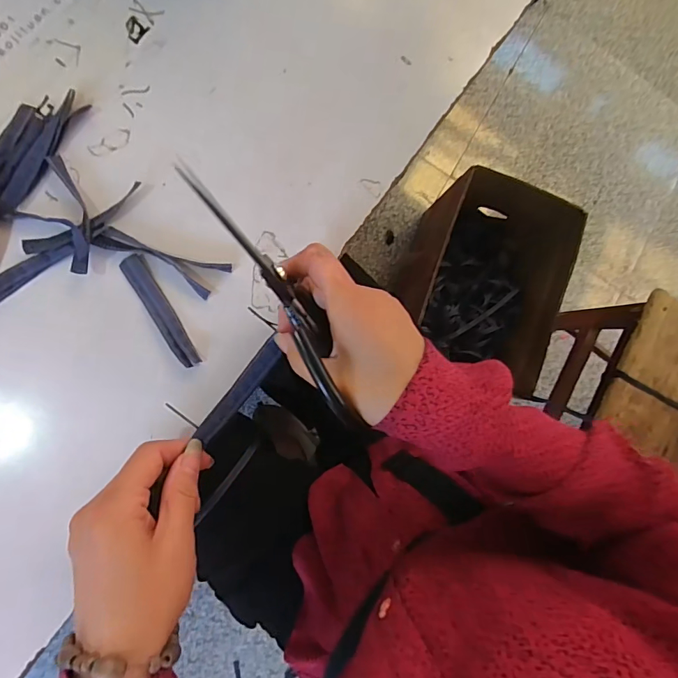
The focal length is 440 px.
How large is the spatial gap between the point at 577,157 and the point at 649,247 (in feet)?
1.134

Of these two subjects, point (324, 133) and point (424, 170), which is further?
point (424, 170)

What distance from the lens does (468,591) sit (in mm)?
273

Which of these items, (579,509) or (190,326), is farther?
(190,326)

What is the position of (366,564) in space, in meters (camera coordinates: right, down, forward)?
(0.026, 0.213, 0.413)

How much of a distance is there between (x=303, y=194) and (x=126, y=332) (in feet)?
0.538

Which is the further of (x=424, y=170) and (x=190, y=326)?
(x=424, y=170)

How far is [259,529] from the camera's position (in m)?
0.563

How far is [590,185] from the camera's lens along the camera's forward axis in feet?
4.197

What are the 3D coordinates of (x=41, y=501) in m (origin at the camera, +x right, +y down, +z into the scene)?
(-0.201, 0.110, 0.296)

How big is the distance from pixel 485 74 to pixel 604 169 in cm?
44.7

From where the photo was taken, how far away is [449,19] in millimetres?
361

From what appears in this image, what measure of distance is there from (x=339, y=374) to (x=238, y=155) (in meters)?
0.189

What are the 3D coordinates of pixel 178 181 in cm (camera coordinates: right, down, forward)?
(-11.7, -11.6, 32.1)

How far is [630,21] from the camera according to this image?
132.2 cm

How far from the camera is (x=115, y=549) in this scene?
23.3 centimetres

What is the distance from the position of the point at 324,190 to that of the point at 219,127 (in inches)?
3.57

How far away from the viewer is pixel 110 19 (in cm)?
31.8

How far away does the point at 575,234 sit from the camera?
933 mm

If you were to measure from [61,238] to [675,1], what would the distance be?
75.14 inches

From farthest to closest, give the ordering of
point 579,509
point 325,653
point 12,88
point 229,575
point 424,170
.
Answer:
point 424,170 > point 229,575 > point 325,653 > point 12,88 > point 579,509

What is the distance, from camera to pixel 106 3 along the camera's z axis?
1.044 ft

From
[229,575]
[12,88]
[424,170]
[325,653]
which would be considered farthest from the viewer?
[424,170]
